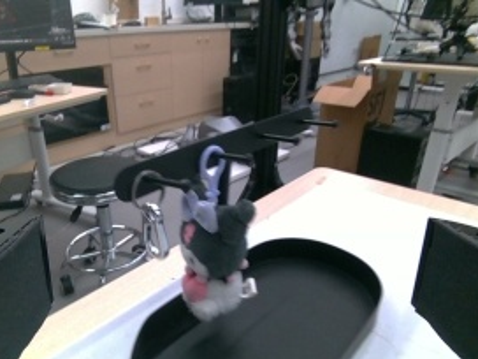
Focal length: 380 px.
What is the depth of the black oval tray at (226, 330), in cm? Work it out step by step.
Physical size ≈ 20.5 cm
Edges: (141, 330), (368, 330)
Size in the image = 368 - 141 = 227 px
Depth = focal length * physical size / size in the image = 380 * 20.5 / 227 = 34.3 cm
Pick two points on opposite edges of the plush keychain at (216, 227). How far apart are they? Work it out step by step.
Physical size ≈ 14.9 cm
Edges: (215, 146), (219, 313)
Size in the image = sqrt((219 - 215)^2 + (313 - 146)^2) = 167 px
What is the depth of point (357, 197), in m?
0.640
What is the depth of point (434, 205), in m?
0.653
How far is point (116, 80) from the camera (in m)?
2.684
